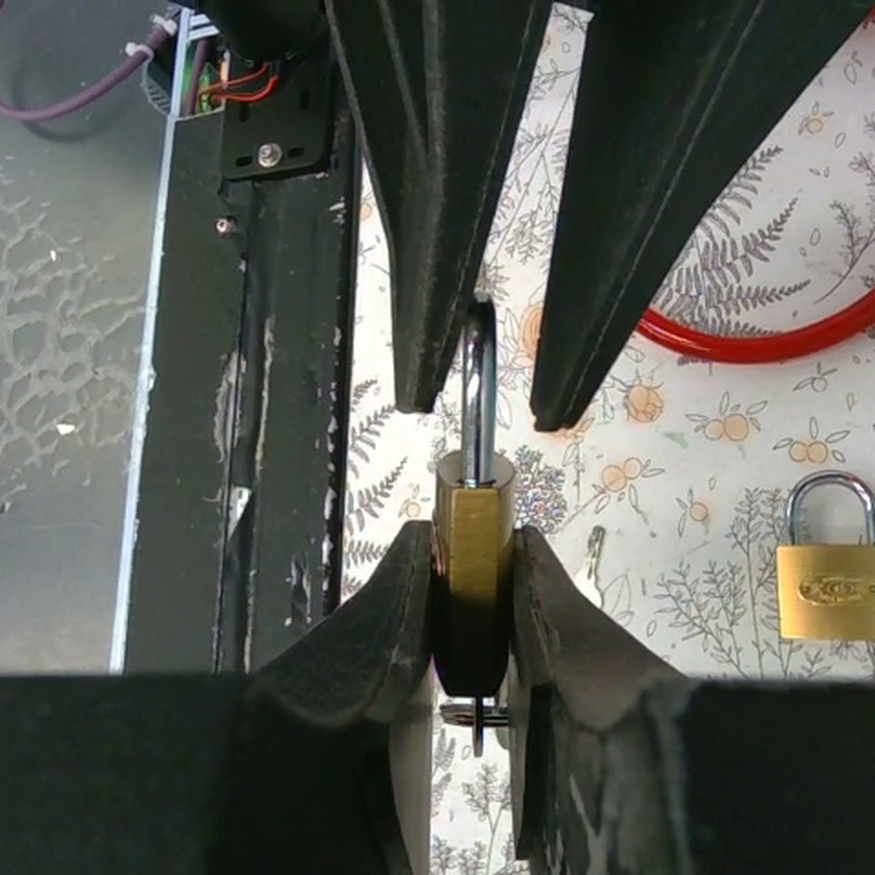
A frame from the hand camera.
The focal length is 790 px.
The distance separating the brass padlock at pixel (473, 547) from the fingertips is 4 cm.
